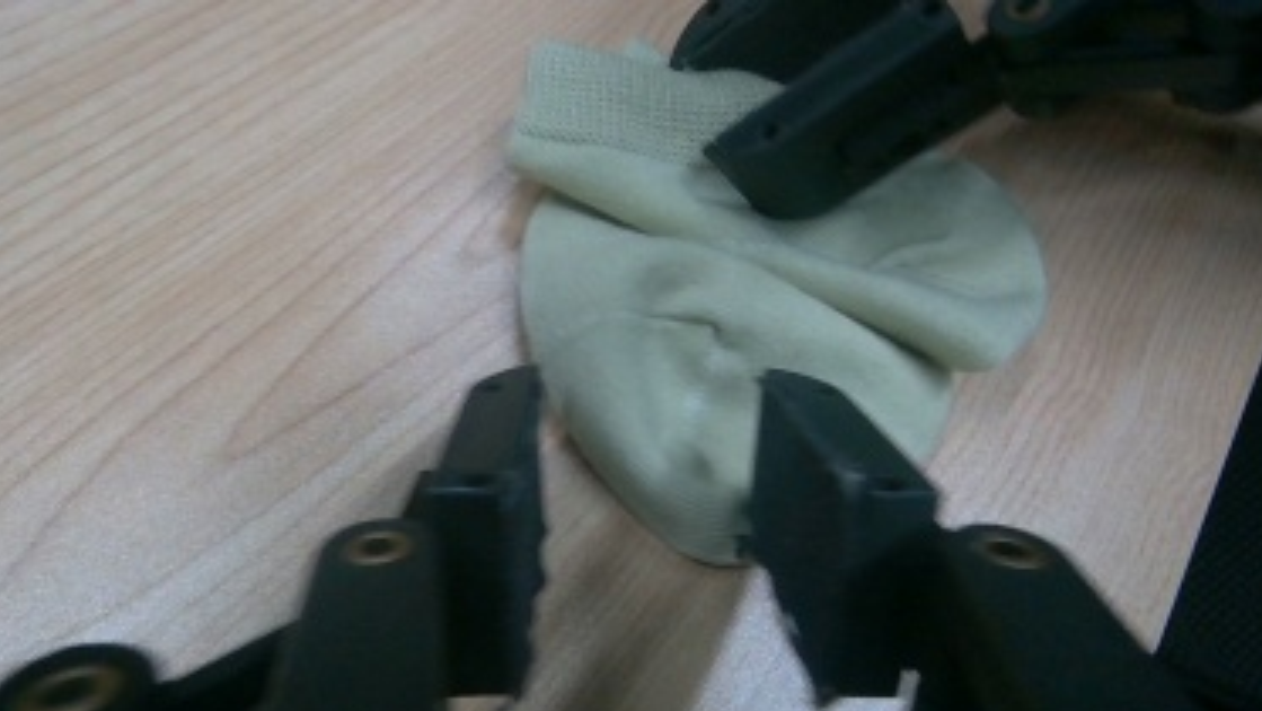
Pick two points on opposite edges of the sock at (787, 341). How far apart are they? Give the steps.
True size ≈ 7.6 cm
Opposite edges: (526, 235), (946, 406)
Size in pixels = √((946 - 526)² + (406 - 235)²) = 453 px
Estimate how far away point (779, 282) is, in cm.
11.2
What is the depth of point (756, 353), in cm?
10.8
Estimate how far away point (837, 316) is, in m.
0.111
